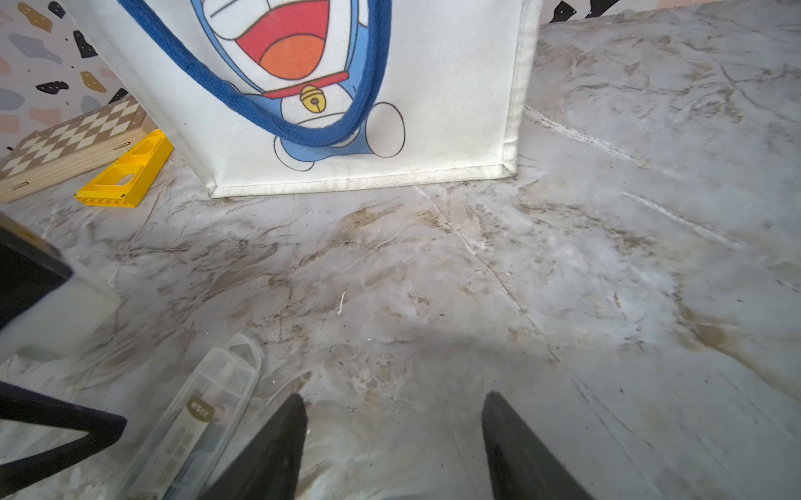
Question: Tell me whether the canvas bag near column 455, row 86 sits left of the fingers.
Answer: nope

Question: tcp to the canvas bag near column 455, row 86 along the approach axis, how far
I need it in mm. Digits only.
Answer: 159

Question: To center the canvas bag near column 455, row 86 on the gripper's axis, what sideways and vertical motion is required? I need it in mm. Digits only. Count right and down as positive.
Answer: (40, -95)

